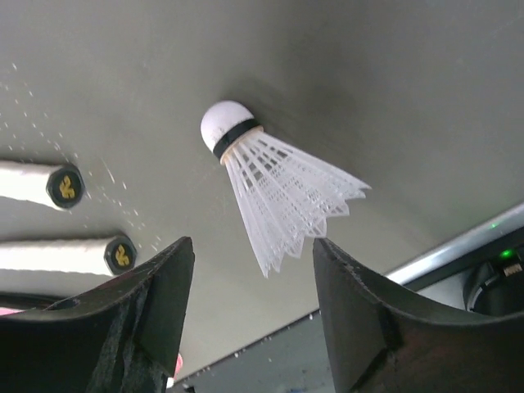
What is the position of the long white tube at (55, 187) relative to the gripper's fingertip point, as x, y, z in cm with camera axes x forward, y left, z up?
(6.6, 13.6, 2.8)
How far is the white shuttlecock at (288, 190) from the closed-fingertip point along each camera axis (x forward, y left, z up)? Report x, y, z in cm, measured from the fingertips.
(-1.4, -1.5, 2.4)
